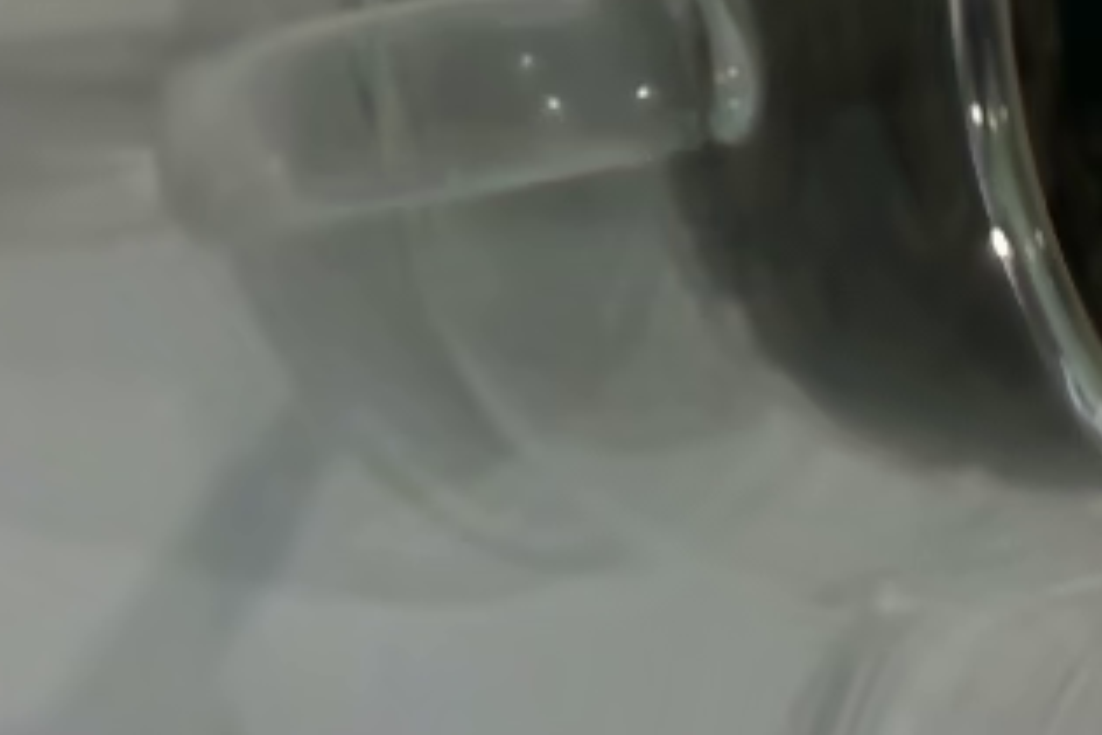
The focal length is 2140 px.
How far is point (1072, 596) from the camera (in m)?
0.28
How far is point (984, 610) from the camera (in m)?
0.27
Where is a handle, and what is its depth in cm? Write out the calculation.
Pixel: (1, 152)
Edge pixels: (312, 24), (337, 222)
Span in pixels = √((337 - 312)² + (222 - 24)²) = 200 px
Physical span ≈ 1.8 cm
Distance = focal length × physical span / span in pixels = 2140 × 1.8 / 200 = 19.3 cm
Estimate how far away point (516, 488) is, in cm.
22.1
